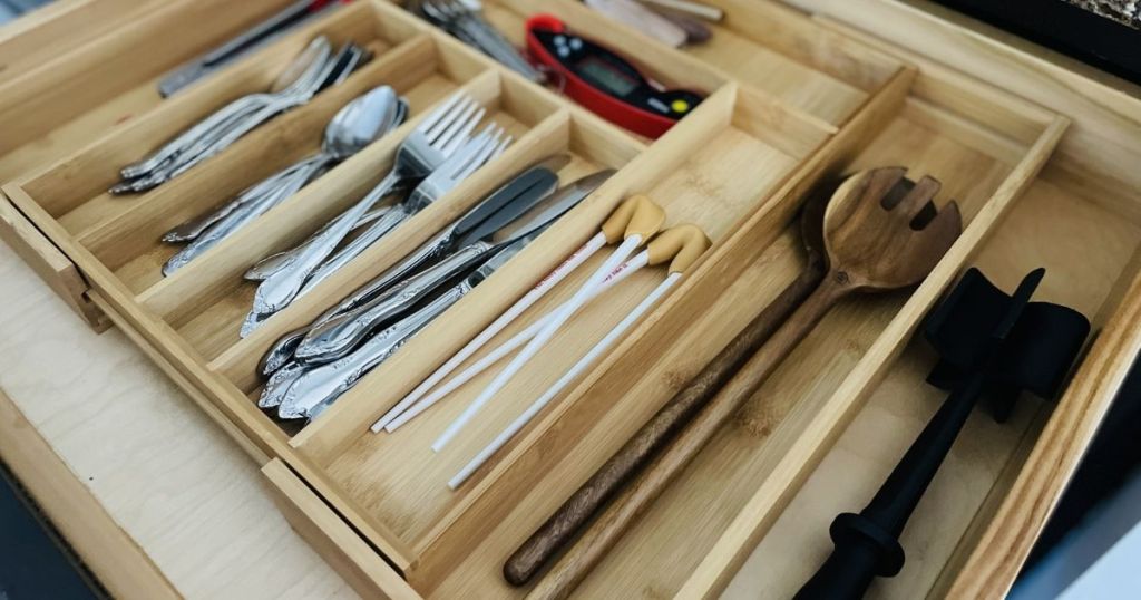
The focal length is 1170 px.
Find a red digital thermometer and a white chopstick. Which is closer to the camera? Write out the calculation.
Red digital thermometer: pixel (607, 79), depth ~ 69.7 cm
White chopstick: pixel (518, 308), depth ~ 57.9 cm
Comparison: 57.9 < 69.7
Answer: white chopstick
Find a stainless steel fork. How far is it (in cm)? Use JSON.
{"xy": [406, 168], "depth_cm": 63.9}
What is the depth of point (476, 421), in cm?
55.3
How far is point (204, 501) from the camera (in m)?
0.53
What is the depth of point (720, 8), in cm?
74.3
